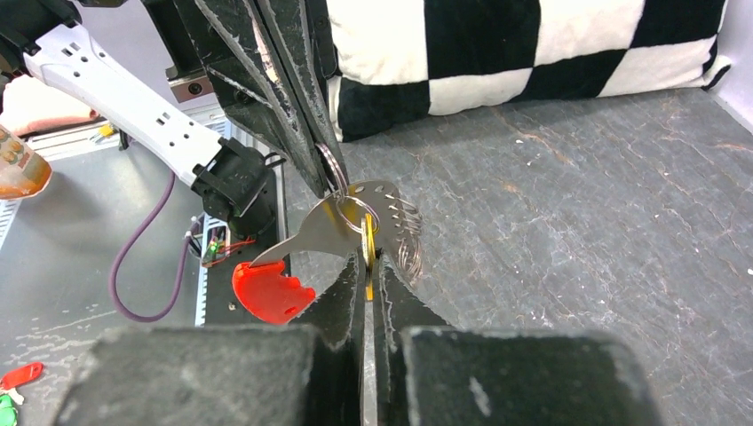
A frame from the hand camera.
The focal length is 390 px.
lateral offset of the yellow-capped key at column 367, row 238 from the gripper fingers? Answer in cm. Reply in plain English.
The TCP must translate sideways to align with the yellow-capped key at column 367, row 238, by 0.1 cm to the left.

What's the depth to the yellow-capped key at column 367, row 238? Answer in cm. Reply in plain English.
From the viewpoint of this photo, the yellow-capped key at column 367, row 238 is 13.6 cm away.

